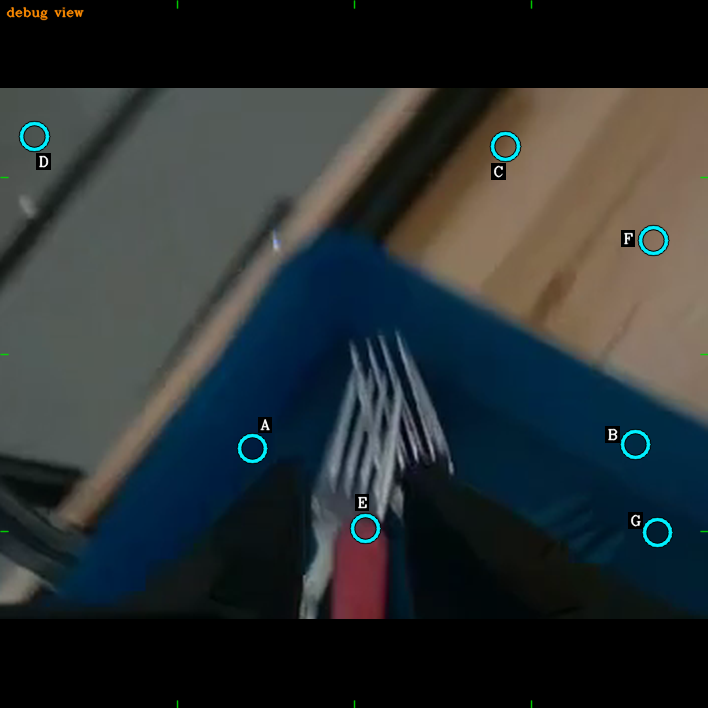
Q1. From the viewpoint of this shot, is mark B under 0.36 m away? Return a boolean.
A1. True

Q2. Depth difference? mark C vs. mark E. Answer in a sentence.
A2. Mark C is farther from the camera than mark E by 0.040 m.

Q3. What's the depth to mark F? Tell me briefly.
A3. The scene depth at mark F is 0.238 m.

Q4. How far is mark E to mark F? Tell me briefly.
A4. From mark E to mark F it is 0.144 m.

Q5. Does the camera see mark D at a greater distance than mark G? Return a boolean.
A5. True

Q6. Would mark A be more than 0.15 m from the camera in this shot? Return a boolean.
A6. True

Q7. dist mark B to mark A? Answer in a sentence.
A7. The Euclidean distance from mark B to mark A measures 0.128 m.

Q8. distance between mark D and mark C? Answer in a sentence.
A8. The Euclidean distance from mark D to mark C measures 1.469 m.

